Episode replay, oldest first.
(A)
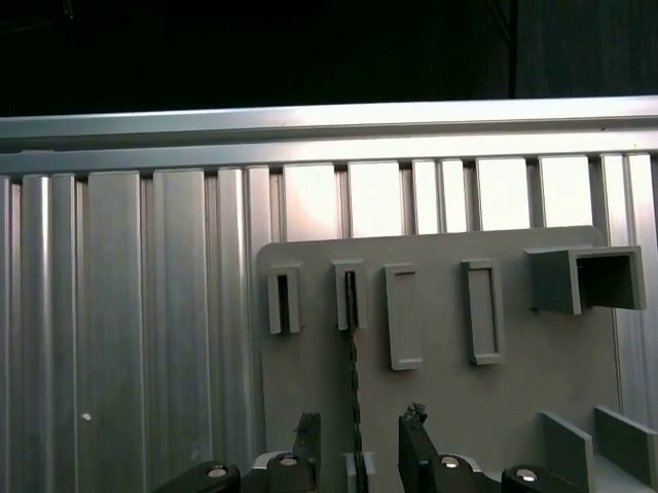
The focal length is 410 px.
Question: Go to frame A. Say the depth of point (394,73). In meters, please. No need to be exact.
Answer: Around 1.07m.

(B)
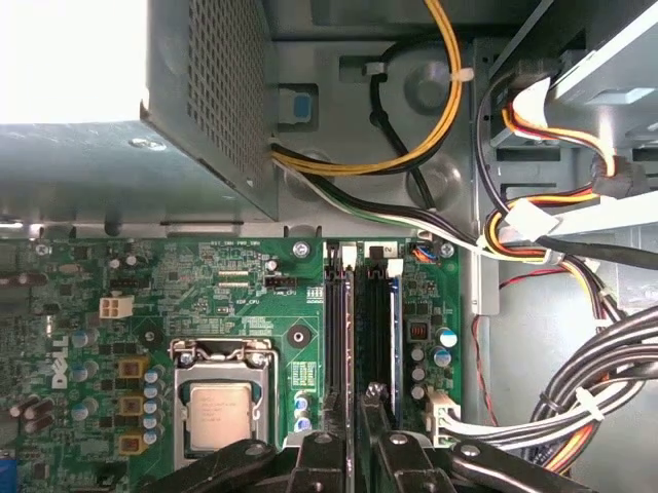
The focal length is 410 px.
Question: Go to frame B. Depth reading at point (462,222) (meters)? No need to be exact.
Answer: Around 0.21m.

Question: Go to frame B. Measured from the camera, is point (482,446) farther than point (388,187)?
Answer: No.

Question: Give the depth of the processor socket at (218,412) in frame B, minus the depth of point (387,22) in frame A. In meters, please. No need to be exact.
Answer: -0.88m.

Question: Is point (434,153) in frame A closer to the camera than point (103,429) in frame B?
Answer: No.

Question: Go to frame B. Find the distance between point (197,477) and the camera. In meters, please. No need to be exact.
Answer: Around 0.09m.

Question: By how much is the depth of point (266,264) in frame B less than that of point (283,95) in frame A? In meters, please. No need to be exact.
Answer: 0.86m.

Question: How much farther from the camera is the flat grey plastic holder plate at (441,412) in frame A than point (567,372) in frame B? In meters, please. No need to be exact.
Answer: 0.08m.

